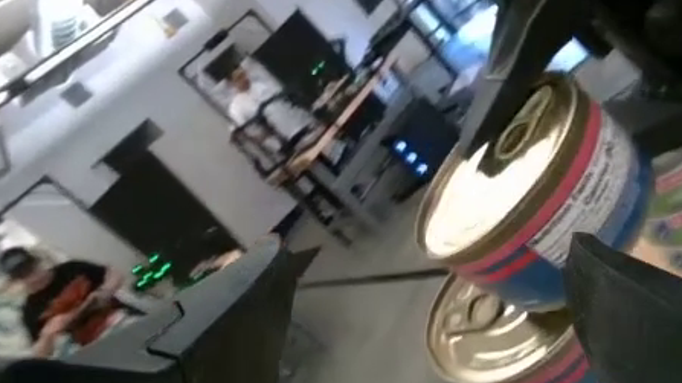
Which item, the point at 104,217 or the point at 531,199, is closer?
the point at 531,199

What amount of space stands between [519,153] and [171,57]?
4345 mm

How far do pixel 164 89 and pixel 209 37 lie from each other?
0.576m

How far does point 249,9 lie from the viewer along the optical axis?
4271 mm

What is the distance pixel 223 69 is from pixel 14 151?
5.376 feet

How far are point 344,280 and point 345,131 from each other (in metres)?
1.258

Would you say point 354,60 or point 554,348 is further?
point 354,60

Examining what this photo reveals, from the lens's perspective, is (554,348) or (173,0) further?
(173,0)

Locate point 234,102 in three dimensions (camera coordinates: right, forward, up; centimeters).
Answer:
(-86.9, 413.1, 73.2)

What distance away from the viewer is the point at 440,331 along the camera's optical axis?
222mm

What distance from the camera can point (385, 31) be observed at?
4497mm

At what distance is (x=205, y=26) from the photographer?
4.185 meters

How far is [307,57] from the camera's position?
4257 millimetres

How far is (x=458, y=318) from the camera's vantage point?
0.217 metres

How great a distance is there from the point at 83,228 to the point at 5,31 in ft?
4.823

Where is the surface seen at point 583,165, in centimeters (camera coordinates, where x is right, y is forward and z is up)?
(7.4, 14.5, 0.8)

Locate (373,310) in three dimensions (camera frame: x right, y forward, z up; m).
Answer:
(0.203, 3.055, -0.729)

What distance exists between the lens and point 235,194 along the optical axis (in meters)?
4.273

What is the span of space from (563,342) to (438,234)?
0.186 ft

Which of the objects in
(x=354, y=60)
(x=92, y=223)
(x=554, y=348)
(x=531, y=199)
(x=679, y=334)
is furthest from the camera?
(x=354, y=60)

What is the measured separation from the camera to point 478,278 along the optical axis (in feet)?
0.533

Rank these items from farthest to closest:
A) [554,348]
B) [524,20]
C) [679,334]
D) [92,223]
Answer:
[92,223] → [524,20] → [554,348] → [679,334]

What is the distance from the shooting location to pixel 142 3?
368.9cm
